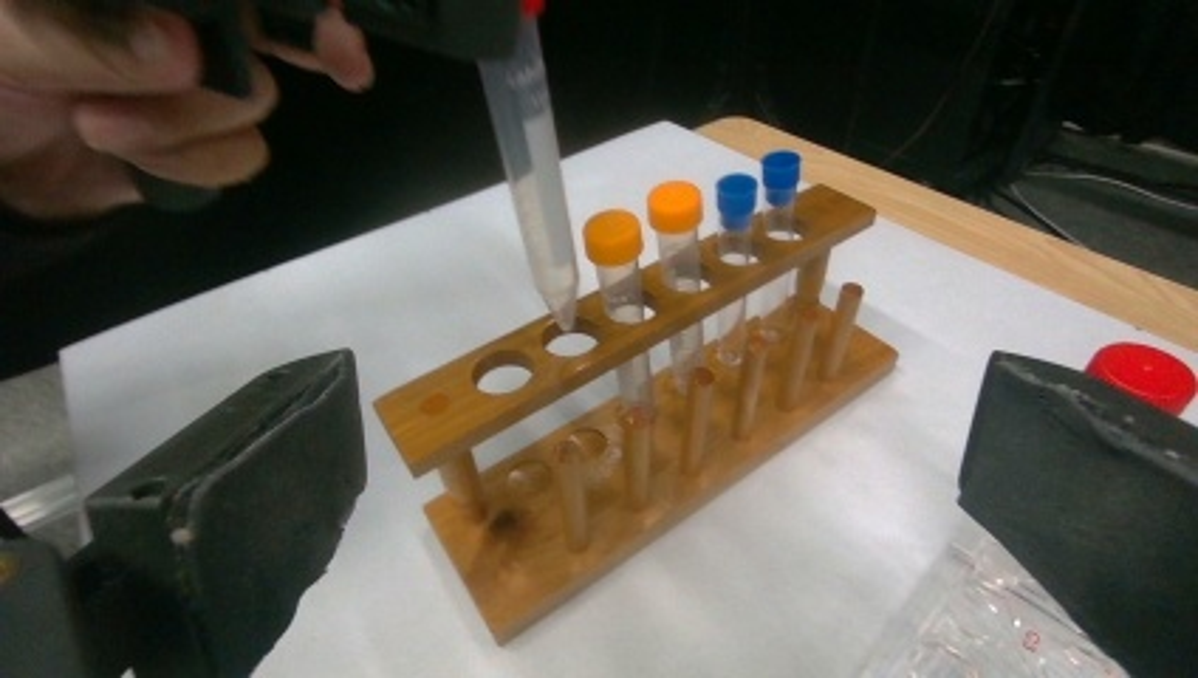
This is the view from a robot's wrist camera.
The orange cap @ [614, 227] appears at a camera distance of 217 millimetres.
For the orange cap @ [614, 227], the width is 19 millimetres.
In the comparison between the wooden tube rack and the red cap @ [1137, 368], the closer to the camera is the red cap.
